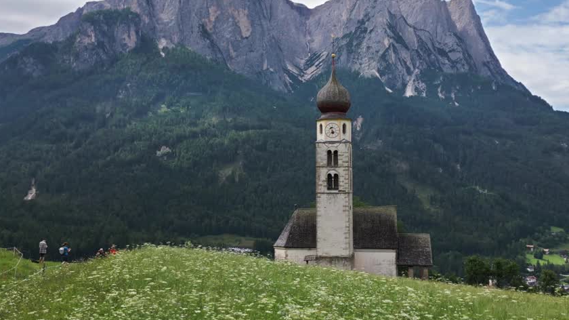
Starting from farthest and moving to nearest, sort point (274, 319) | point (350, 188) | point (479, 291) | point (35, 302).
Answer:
point (350, 188), point (479, 291), point (35, 302), point (274, 319)

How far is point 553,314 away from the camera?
24.8 metres

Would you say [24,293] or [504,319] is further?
[24,293]

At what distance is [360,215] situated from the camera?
62043mm

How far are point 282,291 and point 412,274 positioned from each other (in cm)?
3630

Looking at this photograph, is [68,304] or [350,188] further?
[350,188]

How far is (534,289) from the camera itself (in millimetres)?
53194

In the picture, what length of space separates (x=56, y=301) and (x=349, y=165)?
36.9m

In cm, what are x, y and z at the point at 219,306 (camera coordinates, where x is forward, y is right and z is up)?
(2323, -263, -599)

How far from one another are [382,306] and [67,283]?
55.2ft

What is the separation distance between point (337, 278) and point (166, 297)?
455 inches

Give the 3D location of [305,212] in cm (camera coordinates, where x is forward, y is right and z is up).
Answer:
(6432, 254, -604)

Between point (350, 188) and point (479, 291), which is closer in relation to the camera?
point (479, 291)

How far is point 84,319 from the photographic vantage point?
21904 millimetres

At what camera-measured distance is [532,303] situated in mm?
27420

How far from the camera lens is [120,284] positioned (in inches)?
1120

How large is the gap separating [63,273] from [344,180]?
30391 mm

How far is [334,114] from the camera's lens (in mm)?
58948

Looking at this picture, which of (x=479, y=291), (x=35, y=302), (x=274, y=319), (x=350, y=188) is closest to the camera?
(x=274, y=319)

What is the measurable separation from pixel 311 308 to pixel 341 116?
123 feet

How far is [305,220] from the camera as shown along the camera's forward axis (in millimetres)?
62830

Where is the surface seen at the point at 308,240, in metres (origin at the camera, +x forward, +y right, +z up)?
(60.74, 2.69, -8.71)

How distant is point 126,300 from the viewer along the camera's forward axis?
80.1 feet
